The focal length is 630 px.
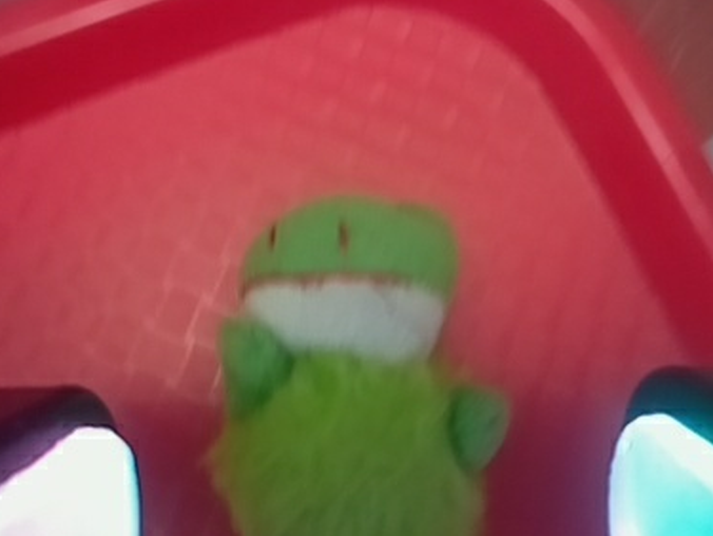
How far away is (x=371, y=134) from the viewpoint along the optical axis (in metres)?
0.12

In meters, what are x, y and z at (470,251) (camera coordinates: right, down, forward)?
(0.022, -0.003, 0.120)

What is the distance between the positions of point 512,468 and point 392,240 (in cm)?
5.0

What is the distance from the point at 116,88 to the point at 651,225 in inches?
4.17

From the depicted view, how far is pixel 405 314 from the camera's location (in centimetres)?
9.0

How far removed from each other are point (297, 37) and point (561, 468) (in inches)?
3.77

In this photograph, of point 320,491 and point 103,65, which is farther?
point 103,65

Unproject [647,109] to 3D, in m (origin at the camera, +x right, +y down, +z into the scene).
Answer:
(0.056, -0.030, 0.116)

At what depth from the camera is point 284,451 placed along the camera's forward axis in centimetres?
8.7

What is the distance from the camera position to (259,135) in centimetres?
11.8

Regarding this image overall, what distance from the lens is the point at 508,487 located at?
113 mm

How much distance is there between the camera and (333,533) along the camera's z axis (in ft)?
0.28

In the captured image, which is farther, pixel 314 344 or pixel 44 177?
pixel 44 177

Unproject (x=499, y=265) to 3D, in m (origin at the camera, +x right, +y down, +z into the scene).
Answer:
(0.027, 0.000, 0.120)

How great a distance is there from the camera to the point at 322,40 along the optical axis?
0.404ft

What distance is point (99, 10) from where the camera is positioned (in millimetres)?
106

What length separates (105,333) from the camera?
0.354 feet

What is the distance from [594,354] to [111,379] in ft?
0.28

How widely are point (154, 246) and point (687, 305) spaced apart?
0.328 ft

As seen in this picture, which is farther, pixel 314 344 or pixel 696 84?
pixel 696 84

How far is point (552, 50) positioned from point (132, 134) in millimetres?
84
